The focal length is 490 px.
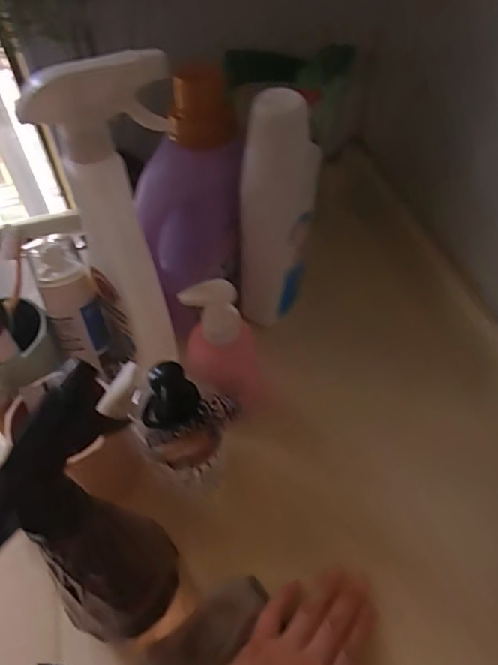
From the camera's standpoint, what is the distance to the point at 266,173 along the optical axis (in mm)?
388

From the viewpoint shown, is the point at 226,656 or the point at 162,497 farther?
the point at 162,497

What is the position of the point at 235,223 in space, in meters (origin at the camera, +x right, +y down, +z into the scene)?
(-0.012, -0.102, 0.457)

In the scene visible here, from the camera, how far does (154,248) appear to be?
45.7 centimetres

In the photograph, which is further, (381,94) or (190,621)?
(381,94)

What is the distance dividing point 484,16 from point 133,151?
0.446 metres

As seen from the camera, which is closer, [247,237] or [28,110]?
[28,110]

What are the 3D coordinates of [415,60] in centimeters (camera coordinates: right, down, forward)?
(20.8, -34.1, 61.2)

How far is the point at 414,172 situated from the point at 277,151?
1.372ft

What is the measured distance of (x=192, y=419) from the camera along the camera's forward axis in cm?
34.2

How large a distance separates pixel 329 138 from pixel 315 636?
1.641ft

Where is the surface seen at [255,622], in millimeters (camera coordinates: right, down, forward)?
(5, 212, 356)

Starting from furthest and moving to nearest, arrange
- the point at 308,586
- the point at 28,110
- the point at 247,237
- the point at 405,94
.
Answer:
the point at 405,94 → the point at 247,237 → the point at 308,586 → the point at 28,110

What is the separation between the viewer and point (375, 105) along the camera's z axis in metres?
0.660

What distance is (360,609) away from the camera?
1.217 feet

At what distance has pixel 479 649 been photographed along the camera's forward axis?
360mm

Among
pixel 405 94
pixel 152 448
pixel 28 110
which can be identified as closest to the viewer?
pixel 28 110

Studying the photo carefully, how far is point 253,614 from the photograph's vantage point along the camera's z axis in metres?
0.361

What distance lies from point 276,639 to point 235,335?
225 millimetres

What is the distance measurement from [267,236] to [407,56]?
360mm

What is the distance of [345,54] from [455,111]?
25.9 cm

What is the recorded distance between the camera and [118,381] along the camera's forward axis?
33.9 centimetres

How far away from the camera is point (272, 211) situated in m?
0.413
